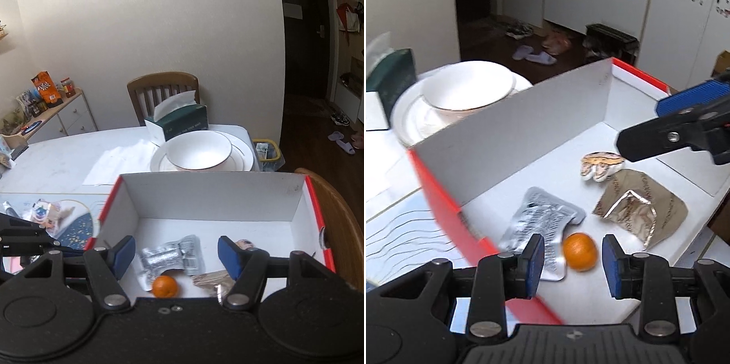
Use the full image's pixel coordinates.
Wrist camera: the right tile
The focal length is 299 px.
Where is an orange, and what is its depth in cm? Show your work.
Pixel: (579, 251)
Endpoints: (574, 233), (586, 271)
Span in pixels = √((586 − 574)² + (271 − 233)²) = 40 px
True span ≈ 3.7 cm
Depth = focal length × true span / span in pixels = 299 × 3.7 / 40 = 27.7 cm
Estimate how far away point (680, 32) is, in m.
1.615
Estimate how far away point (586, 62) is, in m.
2.124
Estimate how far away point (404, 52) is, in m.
0.422
